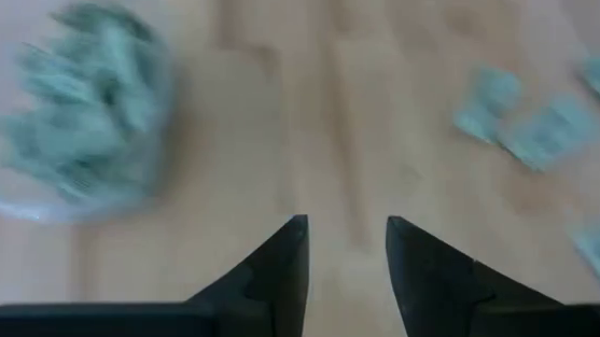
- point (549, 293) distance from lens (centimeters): 18.9
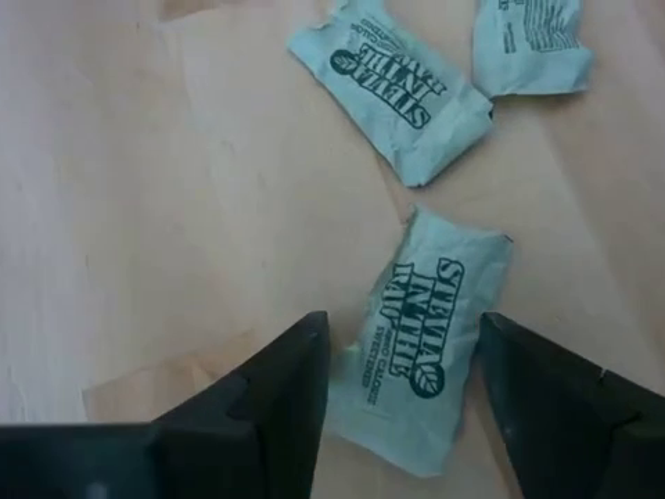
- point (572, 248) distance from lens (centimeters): 11.1
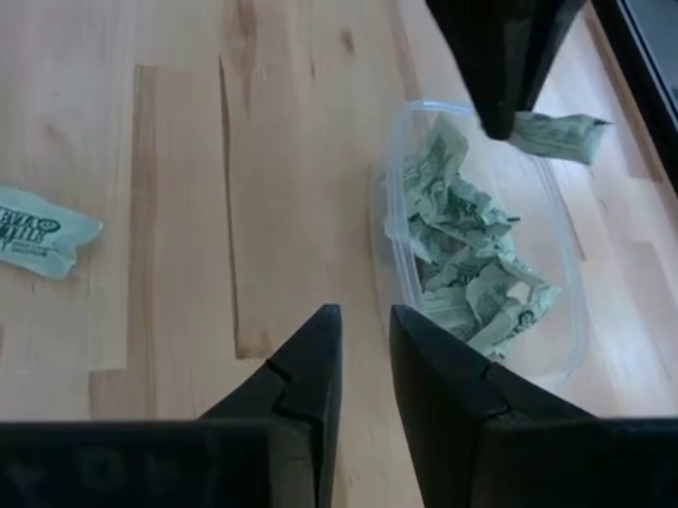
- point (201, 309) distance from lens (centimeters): 20.2
